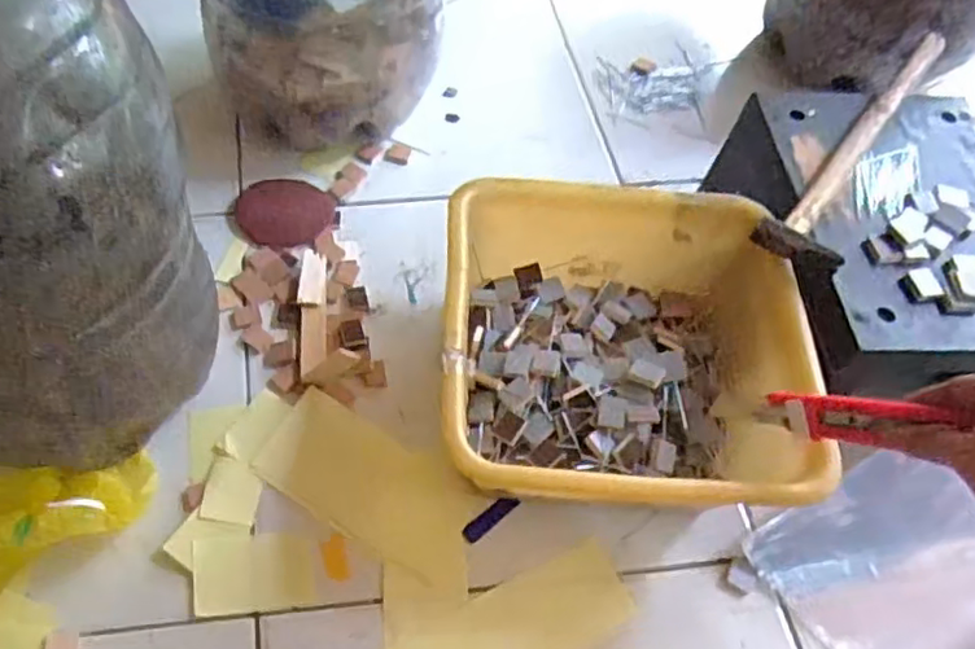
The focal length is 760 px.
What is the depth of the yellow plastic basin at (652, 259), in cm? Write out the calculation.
Opposite edges: (440, 353), (816, 351)
Physical size parallel to the image plane ≈ 30.4 cm
Apparent size = √((816 − 440)² + (353 − 351)²) = 376 px
Depth = focal length × physical size ÷ apparent size = 760 × 30.4 ÷ 376 = 61.4 cm
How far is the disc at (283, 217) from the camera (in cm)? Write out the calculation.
Opposite edges: (230, 212), (336, 212)
Physical size parallel to the image plane ≈ 10.6 cm
Apparent size = 336 − 230 = 106 px
Depth = focal length × physical size ÷ apparent size = 760 × 10.6 ÷ 106 = 76.0 cm
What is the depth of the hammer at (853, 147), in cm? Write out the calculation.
Opposite edges: (944, 39), (760, 247)
Physical size parallel to the image plane ≈ 23.3 cm
Apparent size = √((944 − 760)² + (247 − 39)²) = 278 px
Depth = focal length × physical size ÷ apparent size = 760 × 23.3 ÷ 278 = 63.7 cm
